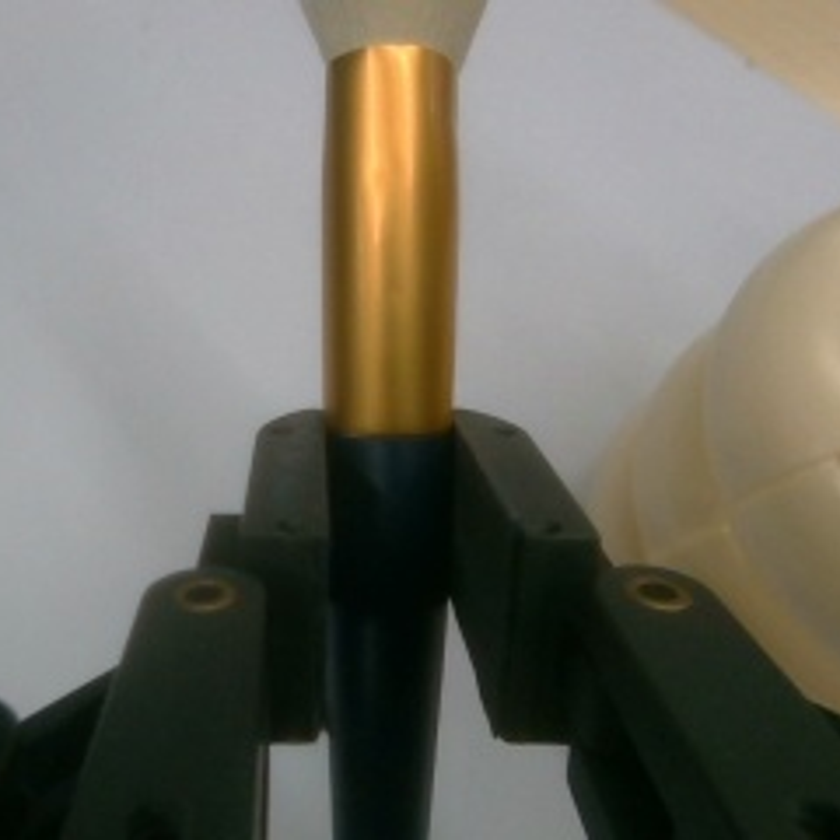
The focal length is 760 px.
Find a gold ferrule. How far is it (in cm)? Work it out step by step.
Pixel: (390, 89)
Endpoints: (392, 47), (392, 432)
Span in the image = 432 - 47 = 385 px
Real span: about 3.8 cm
Distance from the camera = focal length * real span / span in the image = 760 * 3.8 / 385 = 7.5 cm
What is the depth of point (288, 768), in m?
0.174
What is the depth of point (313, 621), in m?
0.063
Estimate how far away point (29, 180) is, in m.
0.247
